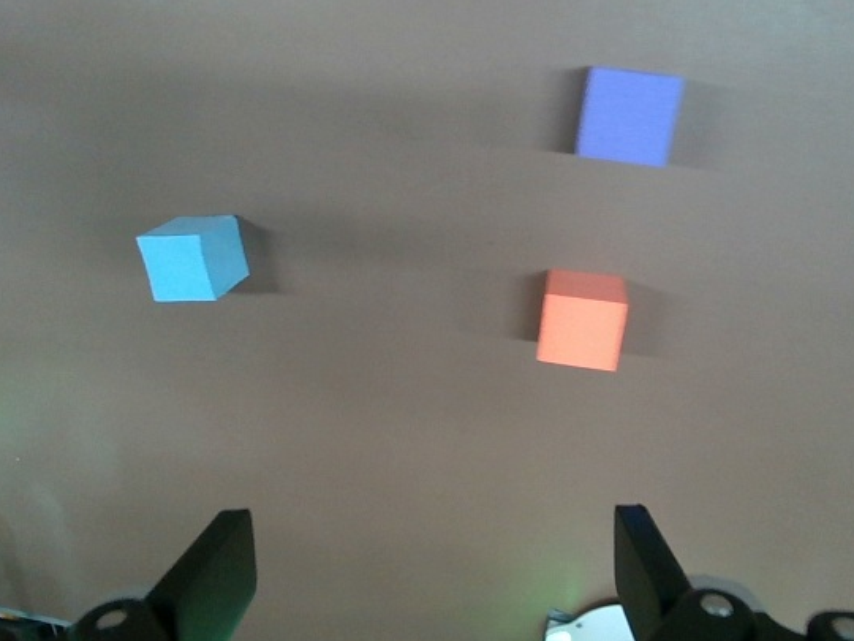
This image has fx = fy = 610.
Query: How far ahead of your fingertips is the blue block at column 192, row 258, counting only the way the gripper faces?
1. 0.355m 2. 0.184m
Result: 1
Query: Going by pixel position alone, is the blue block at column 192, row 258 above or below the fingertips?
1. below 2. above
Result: 2
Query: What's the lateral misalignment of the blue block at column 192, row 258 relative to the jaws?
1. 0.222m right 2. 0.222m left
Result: 2
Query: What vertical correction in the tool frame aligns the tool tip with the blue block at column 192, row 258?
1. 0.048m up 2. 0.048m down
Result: 1
